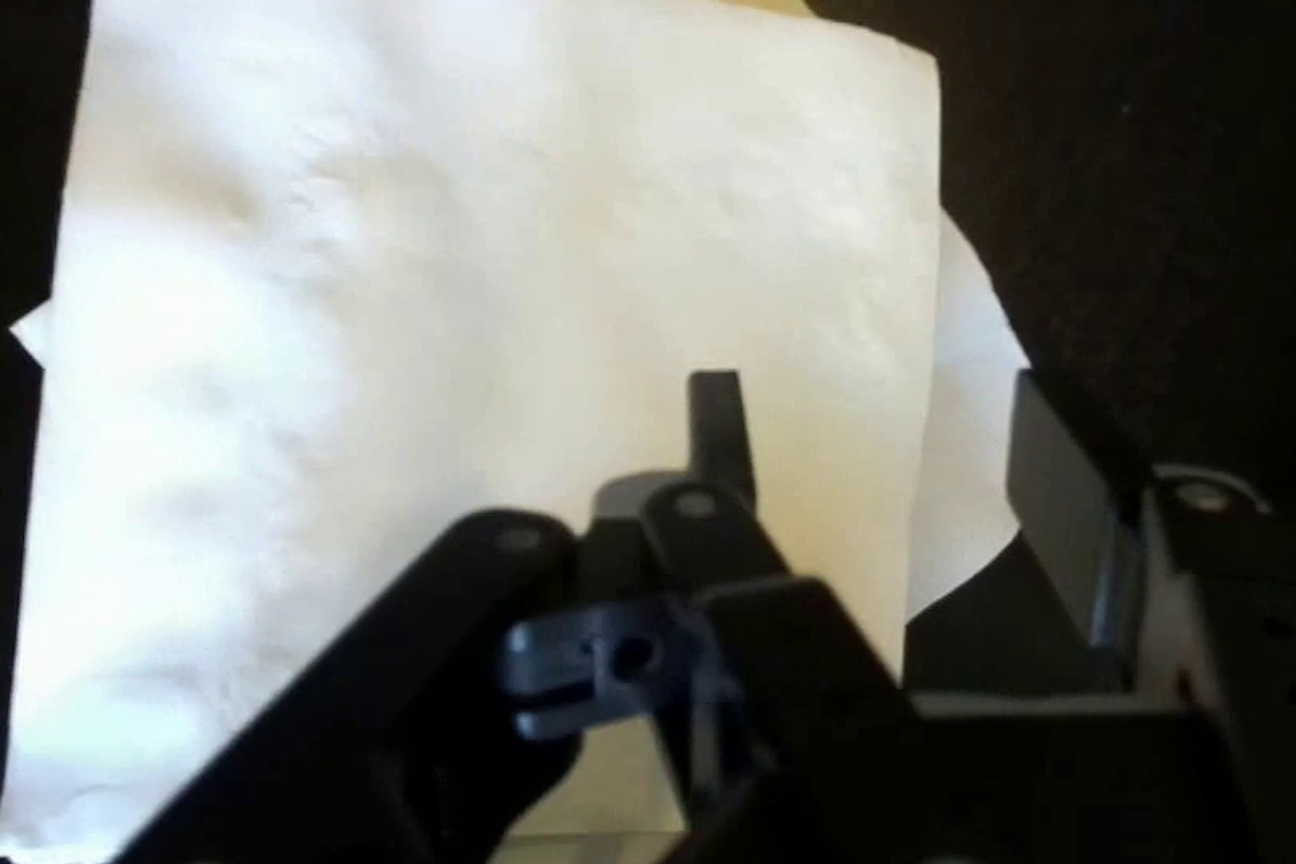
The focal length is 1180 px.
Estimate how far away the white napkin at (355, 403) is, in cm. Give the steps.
Real size ≈ 15.9 cm
Endpoints: (49, 372), (917, 461)
Size in pixels = sqrt((917 - 49)^2 + (461 - 372)^2) = 873 px
Distance = focal length * real size / size in pixels = 1180 * 15.9 / 873 = 21.5 cm
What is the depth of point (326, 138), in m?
0.202
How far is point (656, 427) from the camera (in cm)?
21.7
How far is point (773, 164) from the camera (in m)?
0.231
